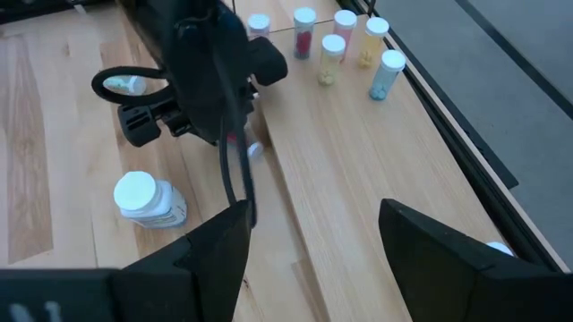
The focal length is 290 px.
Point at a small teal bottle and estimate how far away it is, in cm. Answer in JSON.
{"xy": [392, 63], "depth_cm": 31.4}
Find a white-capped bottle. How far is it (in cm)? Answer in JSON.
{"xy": [149, 201], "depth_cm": 26.9}
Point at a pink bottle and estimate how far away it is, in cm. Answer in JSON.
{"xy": [345, 17], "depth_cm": 34.0}
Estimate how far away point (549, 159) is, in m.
1.309
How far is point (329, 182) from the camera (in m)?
0.322
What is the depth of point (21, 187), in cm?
35.6
